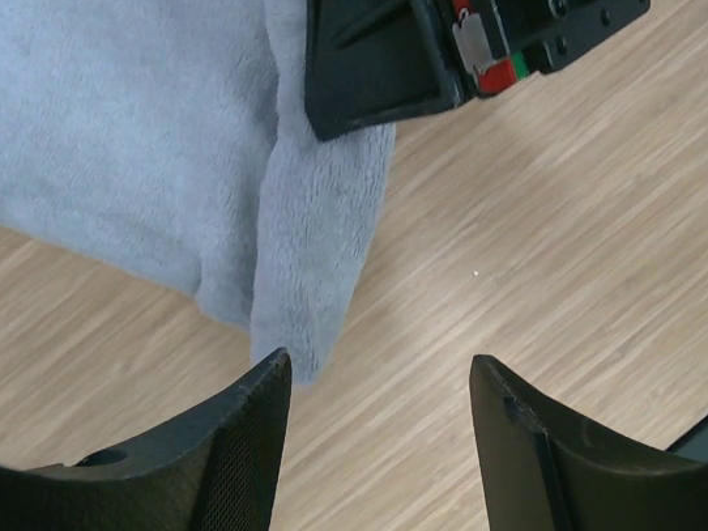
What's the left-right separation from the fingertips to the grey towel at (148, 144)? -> 98 mm to the left.
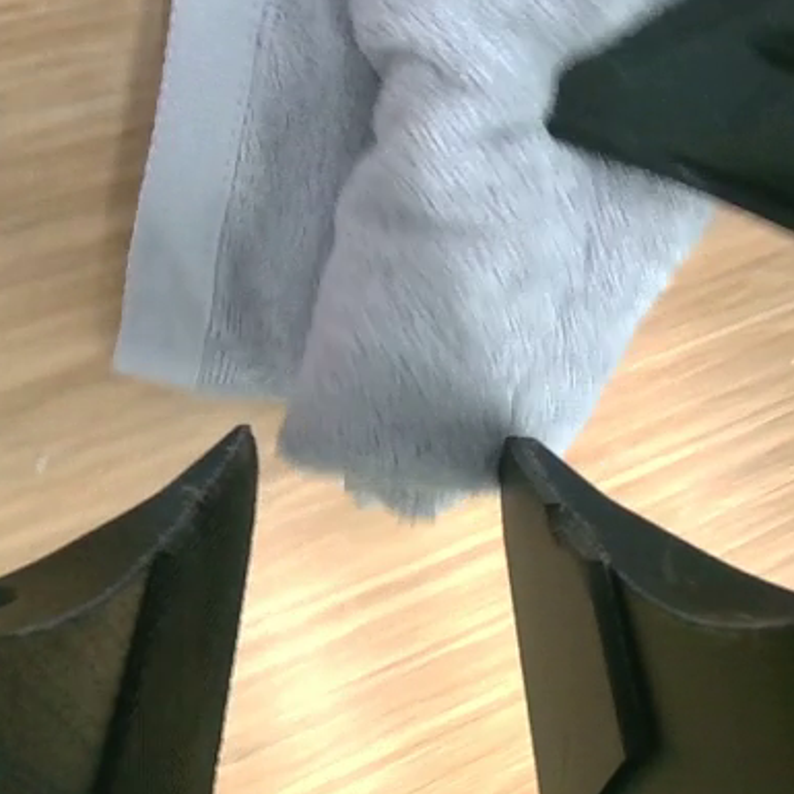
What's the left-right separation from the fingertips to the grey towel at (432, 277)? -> 8 mm to the right.
